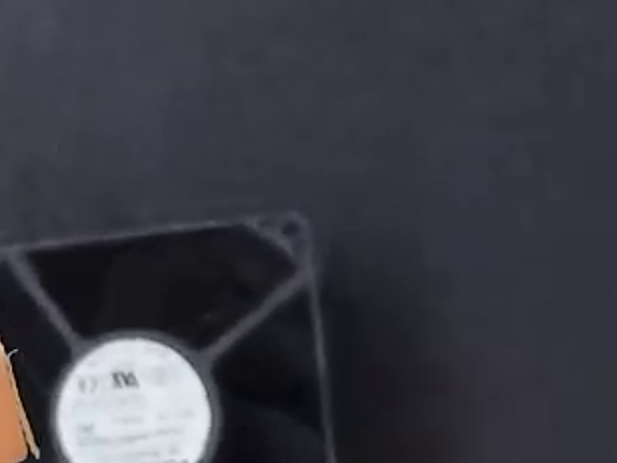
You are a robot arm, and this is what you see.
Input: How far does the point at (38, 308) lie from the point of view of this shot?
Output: 10.9 in
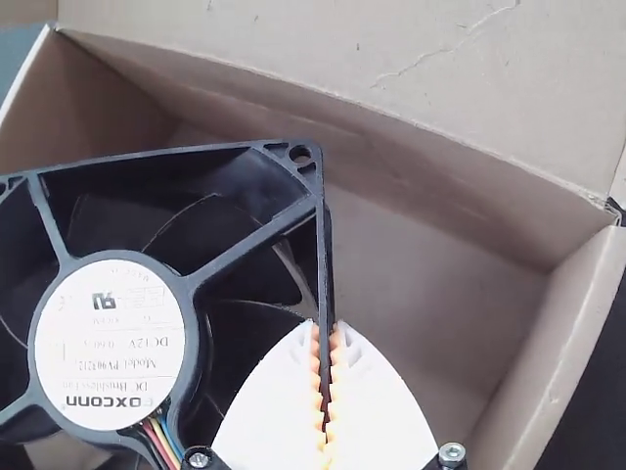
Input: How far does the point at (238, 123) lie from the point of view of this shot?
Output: 7.2 in
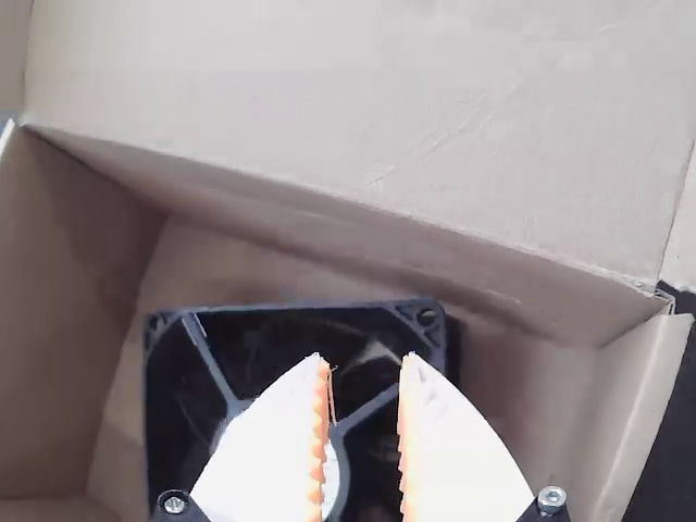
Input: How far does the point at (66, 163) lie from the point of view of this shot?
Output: 6.6 in
